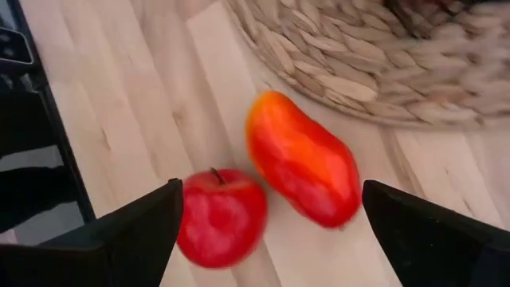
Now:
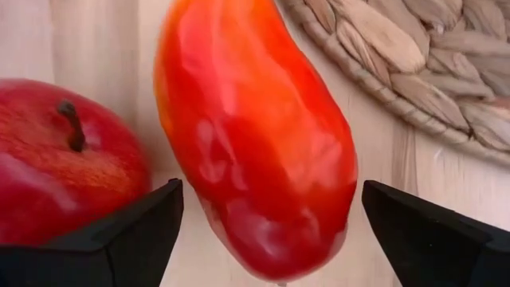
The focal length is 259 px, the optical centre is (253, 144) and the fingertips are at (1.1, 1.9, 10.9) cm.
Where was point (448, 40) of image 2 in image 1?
[385, 77]
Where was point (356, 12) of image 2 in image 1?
[332, 83]
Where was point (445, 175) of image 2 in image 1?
[419, 146]
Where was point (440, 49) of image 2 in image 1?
[383, 83]
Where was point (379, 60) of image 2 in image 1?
[353, 101]
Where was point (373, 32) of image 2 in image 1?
[344, 89]
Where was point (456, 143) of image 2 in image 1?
[415, 127]
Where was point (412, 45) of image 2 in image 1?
[366, 88]
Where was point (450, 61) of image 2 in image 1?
[391, 87]
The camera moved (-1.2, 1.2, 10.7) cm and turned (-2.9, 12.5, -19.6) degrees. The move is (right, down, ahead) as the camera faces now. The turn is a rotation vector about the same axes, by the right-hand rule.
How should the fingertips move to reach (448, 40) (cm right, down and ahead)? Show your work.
Match in image 1: (385, 77)
Lens distortion: small
Without the rotation = (385, 77) rotated by (2.9, -12.5, 19.6) degrees = (337, 105)
Disparity in x = 337 − 448 = -111 px
Pixels from centre = 337 − 253 = 84 px
Depth = (focal length × move right − pixels from centre × move ahead) / disparity = (259 × (-1.2) − 84 × 10.7) / (-111) = (-310.8 − 898.8) / (-111) = -1209.6 / (-111) = 10.9 cm
Right of the camera ≈ 8.3 cm
Down from the camera ≈ -4.5 cm
Offset = (right, down, depth) − fingertips = (8.3, -4.5, 10.9) − (1.1, 1.9, 10.9) = (7.2, -6.4, 0.0) cm
Between the fingers? no
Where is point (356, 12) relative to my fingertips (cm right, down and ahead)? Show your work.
Match in image 1: (332, 83)
Lens distortion: small
Without the rotation = (332, 83) rotated by (2.9, -12.5, 19.6) degrees = (292, 92)
Disparity in y = 92 − 12 = 80 px
Pixels from centre = 92 − 144 = -52 px
Depth = (focal length × move down − pixels from centre × move ahead) / disparity = (259 × 1.2 − (-52) × 10.7) / 80 = (310.8 − (-556.4)) / 80 = 867.2 / 80 = 10.8 cm
Right of the camera = (x − centre x) × depth / focal length = (356 − 253) × 10.8 / 259 = 4.3 cm
Down from the camera = (y − centre y) × depth / focal length = (12 − 144) × 10.8 / 259 = -5.5 cm
Offset = (right, down, depth) − fingertips = (4.3, -5.5, 10.8) − (1.1, 1.9, 10.9) = (3.2, -7.4, -0.1) cm
Between the fingers? no
